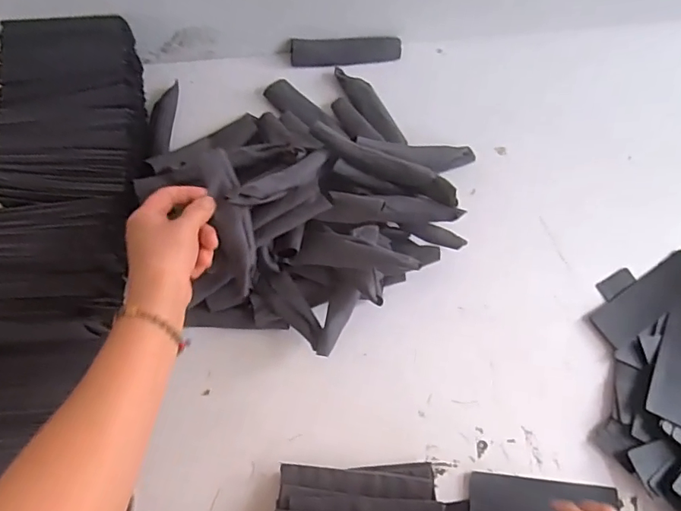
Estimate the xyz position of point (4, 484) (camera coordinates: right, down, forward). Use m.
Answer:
(-0.200, 0.136, 0.299)

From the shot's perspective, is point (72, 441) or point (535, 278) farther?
point (535, 278)

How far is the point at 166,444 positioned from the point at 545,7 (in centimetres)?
82.1

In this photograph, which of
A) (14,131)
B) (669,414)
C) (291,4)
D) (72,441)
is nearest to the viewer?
(72,441)

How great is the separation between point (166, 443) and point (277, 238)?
10.10 inches

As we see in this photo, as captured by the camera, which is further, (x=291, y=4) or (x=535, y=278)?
(x=291, y=4)

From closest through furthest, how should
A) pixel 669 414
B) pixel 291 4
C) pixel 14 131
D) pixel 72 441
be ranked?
pixel 72 441
pixel 669 414
pixel 14 131
pixel 291 4

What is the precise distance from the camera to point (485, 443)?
53.8 cm

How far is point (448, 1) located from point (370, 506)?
0.782 meters

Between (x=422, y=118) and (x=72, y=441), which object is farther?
(x=422, y=118)

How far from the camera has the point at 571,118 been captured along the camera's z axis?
2.158 ft

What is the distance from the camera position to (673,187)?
0.621 metres

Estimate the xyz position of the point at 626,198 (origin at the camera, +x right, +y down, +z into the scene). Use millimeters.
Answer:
(355, -70, 622)

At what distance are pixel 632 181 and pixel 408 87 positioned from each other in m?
0.313

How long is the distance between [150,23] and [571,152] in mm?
677

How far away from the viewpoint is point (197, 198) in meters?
0.494

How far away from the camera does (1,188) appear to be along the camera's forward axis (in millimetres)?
575

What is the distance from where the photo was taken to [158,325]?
0.389m

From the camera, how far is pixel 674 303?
573mm

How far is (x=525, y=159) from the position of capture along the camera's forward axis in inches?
25.43

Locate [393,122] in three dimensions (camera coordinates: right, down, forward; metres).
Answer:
(0.071, -0.179, 0.672)

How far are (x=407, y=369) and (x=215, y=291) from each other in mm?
235

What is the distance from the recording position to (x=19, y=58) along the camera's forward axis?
0.624 m
